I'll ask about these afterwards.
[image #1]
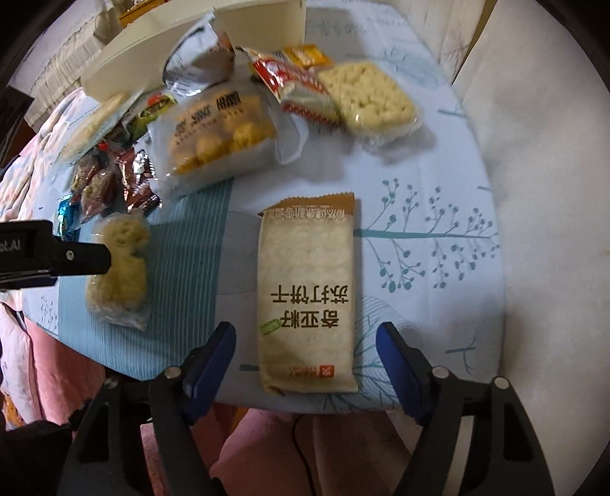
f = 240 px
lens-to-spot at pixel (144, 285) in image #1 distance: 14.5 cm
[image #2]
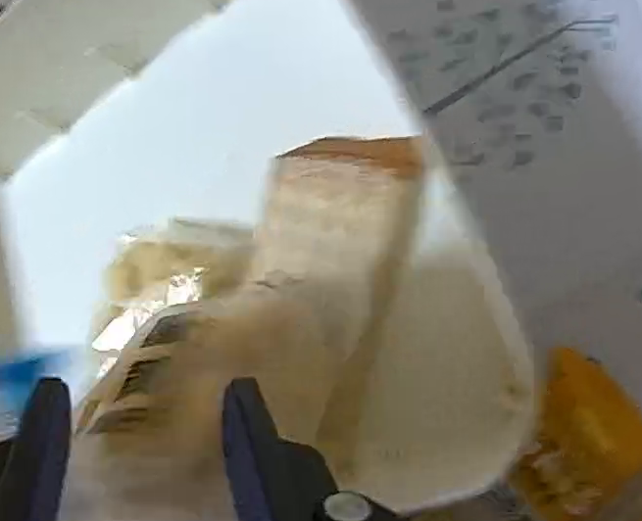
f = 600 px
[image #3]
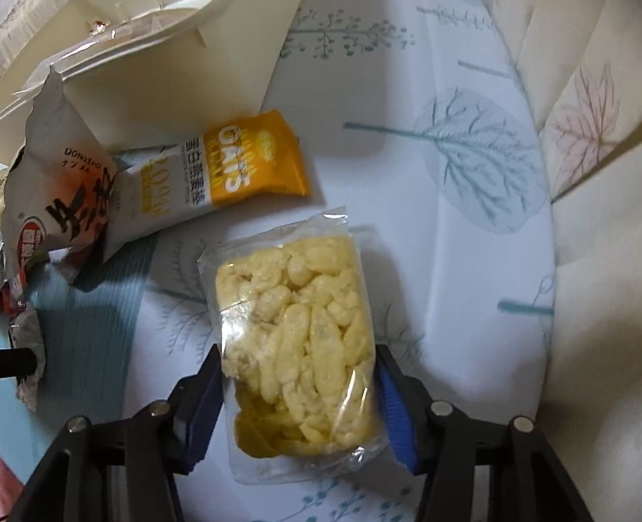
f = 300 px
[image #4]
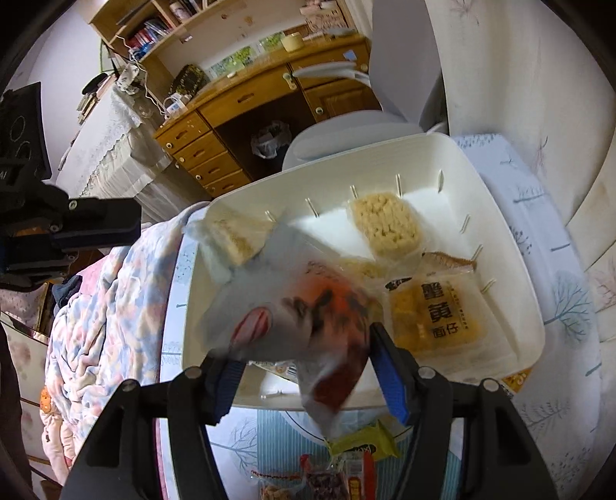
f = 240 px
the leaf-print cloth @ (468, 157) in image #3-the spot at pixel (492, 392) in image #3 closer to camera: the spot at pixel (492, 392) in image #3
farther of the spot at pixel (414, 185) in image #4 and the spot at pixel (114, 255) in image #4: the spot at pixel (114, 255) in image #4
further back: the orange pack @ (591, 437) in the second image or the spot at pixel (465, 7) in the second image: the spot at pixel (465, 7) in the second image
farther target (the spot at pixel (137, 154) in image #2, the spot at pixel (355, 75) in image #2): the spot at pixel (137, 154) in image #2
